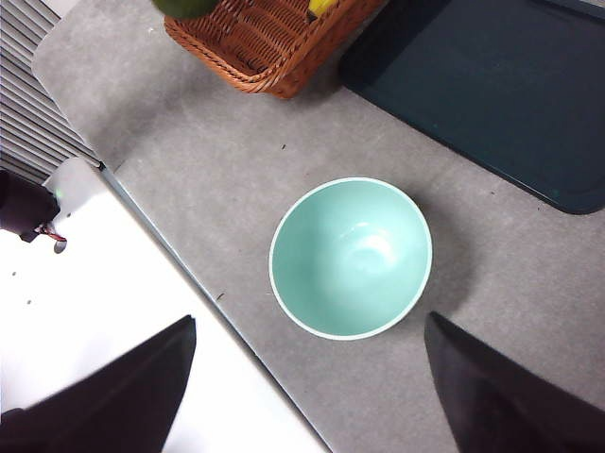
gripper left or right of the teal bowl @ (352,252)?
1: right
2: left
2
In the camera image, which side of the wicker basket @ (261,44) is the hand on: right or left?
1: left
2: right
2
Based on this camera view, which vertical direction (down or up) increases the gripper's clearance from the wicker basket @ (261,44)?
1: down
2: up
1
